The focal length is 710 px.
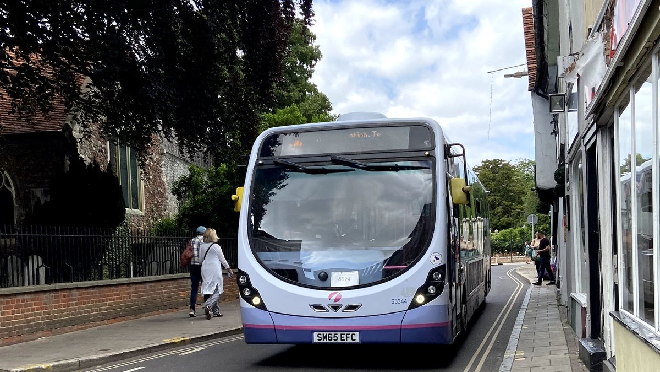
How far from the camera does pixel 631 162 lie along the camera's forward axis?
591cm

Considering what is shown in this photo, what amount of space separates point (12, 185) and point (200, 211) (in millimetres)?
5390

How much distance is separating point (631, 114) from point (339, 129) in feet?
13.3

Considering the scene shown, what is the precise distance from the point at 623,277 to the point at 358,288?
110 inches

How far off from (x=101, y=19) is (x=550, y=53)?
1098cm

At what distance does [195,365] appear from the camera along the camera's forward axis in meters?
8.84

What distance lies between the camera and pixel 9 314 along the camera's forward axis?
1094 centimetres

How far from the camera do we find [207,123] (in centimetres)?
1509

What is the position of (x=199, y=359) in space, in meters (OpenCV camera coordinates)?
(-1.73, 2.29, 9.41)

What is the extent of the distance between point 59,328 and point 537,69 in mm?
15184

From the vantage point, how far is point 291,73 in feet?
148

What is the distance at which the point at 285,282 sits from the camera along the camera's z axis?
26.9 ft

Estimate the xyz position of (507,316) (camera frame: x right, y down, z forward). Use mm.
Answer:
(3645, 2678, 14586)

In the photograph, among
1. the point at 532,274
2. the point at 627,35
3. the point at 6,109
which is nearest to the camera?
the point at 627,35

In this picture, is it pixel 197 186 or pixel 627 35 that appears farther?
pixel 197 186

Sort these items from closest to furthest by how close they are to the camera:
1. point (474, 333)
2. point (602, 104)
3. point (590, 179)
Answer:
point (602, 104) → point (590, 179) → point (474, 333)

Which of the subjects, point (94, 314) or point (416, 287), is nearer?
point (416, 287)

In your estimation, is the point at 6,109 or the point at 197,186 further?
the point at 197,186

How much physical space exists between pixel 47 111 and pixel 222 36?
425cm

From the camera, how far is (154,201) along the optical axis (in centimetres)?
2570

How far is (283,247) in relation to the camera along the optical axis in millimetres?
8422

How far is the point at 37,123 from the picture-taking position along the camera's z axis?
19.4 m

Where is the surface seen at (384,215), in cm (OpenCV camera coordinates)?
(64, 35, 834)
